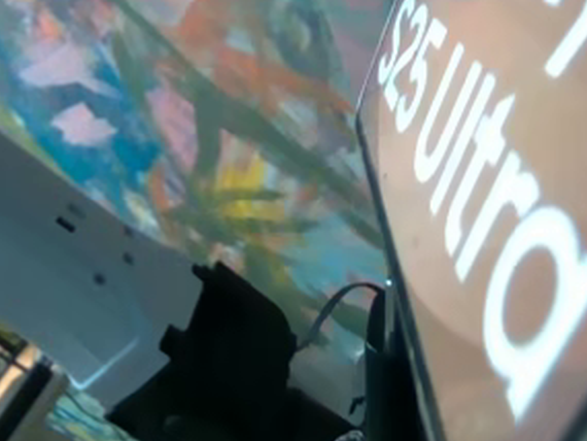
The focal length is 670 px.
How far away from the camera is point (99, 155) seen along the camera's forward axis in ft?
4.309

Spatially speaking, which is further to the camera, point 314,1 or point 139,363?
point 314,1

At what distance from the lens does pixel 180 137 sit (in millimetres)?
1177

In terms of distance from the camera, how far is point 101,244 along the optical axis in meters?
0.302

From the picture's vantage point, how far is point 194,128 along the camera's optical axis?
1148 millimetres

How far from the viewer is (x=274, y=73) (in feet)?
3.214

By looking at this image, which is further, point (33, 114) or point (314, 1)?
point (33, 114)

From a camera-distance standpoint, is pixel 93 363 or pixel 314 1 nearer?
pixel 93 363

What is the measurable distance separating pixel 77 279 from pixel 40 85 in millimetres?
1023

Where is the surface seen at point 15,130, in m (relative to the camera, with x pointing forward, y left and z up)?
(1.357, 0.524, 0.171)

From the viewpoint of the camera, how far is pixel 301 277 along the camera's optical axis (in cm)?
136.9

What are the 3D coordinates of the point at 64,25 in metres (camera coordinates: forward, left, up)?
(1.083, 0.345, 0.299)

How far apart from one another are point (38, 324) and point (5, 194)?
54 mm

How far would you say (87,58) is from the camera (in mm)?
1119

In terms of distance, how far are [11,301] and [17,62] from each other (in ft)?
3.359

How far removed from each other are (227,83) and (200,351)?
2.535 feet

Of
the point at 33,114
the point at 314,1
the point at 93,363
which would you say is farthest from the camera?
the point at 33,114

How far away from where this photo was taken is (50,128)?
1311mm

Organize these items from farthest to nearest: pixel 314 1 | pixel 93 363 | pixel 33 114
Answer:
pixel 33 114 > pixel 314 1 > pixel 93 363

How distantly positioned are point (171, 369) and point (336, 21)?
0.658 m

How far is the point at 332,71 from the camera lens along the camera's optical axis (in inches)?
36.65

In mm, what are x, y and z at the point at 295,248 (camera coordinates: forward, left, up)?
(1298, -9, -54)

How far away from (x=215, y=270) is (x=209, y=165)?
0.887 metres
